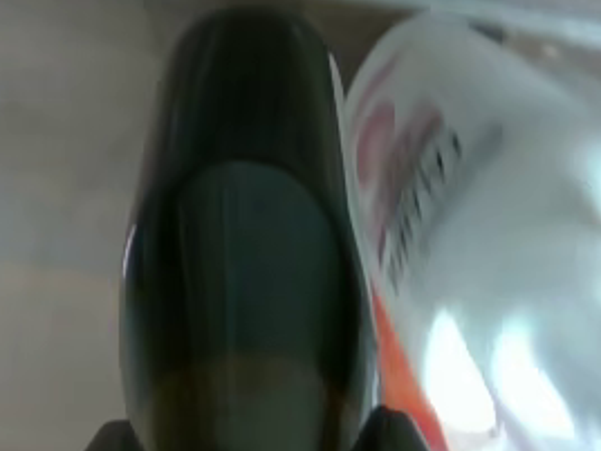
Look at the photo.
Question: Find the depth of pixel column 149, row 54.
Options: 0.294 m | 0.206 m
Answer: 0.206 m

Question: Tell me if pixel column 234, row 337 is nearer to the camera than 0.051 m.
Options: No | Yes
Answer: No

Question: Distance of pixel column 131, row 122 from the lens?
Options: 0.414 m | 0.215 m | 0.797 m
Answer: 0.215 m

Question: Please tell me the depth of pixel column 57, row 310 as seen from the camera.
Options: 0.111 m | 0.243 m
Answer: 0.243 m

